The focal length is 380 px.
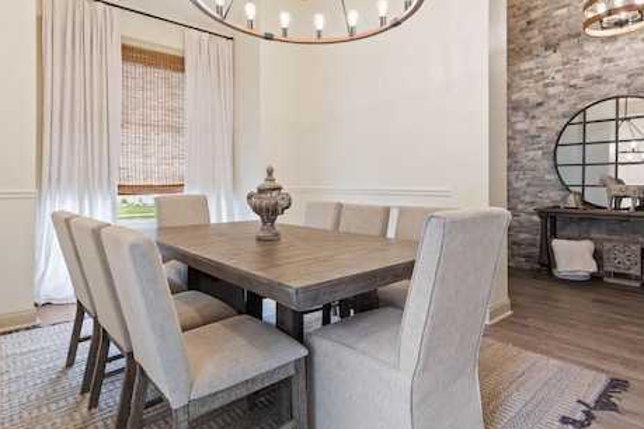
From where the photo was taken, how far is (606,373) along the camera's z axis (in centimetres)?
212

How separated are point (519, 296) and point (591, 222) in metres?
1.43

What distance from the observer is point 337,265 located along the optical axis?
156cm

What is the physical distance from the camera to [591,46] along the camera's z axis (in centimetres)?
386

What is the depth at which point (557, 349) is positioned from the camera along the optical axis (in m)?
2.44

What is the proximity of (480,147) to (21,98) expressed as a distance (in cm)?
345

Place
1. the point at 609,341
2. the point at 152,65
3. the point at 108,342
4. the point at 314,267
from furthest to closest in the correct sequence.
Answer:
the point at 152,65, the point at 609,341, the point at 108,342, the point at 314,267

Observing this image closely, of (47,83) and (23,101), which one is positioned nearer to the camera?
(23,101)

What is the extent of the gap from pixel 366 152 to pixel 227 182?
1817 millimetres

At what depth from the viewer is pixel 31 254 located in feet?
9.93

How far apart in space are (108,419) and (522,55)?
518 centimetres

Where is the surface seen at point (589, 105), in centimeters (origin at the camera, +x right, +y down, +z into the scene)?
(297, -120, 393)

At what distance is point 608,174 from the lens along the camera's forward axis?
3.87 m

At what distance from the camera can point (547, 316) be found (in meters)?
3.02

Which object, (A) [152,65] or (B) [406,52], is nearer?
(B) [406,52]

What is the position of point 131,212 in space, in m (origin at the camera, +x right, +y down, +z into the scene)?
(-2.07, -0.04, 4.30)

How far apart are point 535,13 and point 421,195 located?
9.54 feet

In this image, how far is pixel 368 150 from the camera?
13.0 ft

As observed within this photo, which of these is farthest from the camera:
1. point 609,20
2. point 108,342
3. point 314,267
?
point 609,20

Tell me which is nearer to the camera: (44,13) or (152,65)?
(44,13)

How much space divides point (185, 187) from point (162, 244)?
253 cm

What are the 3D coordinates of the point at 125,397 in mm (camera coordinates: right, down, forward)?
(-757, 705, 1593)

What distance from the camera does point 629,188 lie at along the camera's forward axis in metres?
3.62
